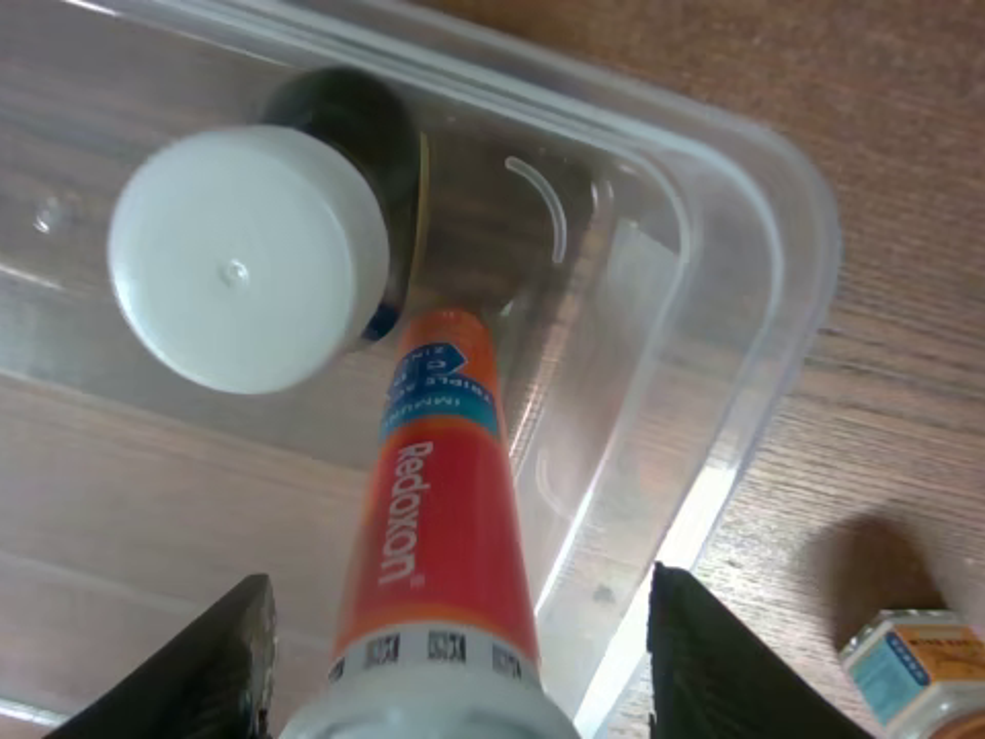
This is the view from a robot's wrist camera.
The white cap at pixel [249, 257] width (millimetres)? About 32 millimetres.
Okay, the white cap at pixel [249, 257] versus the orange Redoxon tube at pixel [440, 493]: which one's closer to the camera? The white cap.
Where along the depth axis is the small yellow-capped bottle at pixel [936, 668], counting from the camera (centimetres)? About 19.7 centimetres.
